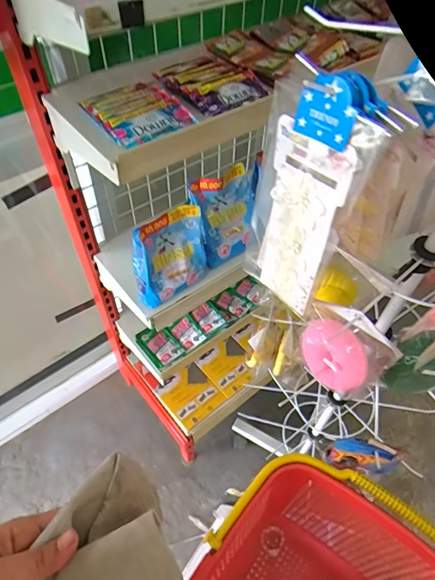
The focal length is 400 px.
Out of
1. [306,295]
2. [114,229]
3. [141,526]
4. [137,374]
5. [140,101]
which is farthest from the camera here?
[137,374]

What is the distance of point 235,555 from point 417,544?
26.5 centimetres

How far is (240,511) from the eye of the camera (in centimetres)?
45.5

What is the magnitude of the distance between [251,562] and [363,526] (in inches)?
22.03

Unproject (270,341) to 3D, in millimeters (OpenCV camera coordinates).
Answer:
(93, 91, 703)

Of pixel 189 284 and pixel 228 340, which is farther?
pixel 228 340

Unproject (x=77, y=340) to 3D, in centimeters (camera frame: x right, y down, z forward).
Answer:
(-48.9, 17.6, 139.7)

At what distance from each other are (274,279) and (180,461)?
3.304 feet

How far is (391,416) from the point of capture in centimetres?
136.3

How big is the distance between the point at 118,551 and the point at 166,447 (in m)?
1.082

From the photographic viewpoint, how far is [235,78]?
0.619m

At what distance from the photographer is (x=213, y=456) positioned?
50.07 inches

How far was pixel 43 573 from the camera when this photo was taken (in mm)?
258

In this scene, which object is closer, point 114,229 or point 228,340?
point 114,229

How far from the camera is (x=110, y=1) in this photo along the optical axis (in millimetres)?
395

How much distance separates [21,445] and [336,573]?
108.9cm

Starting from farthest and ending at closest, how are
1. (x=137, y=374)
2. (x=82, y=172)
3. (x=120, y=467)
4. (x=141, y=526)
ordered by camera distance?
(x=137, y=374) > (x=82, y=172) > (x=120, y=467) > (x=141, y=526)

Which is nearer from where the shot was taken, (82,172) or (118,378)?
(82,172)

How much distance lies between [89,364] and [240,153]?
1.149 meters

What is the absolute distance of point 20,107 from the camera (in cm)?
71.8

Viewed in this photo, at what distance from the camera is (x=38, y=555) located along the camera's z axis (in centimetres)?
26.3

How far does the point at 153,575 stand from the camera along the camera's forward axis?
269mm

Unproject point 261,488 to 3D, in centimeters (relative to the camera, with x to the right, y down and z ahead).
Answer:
(5.2, 23.6, 47.6)
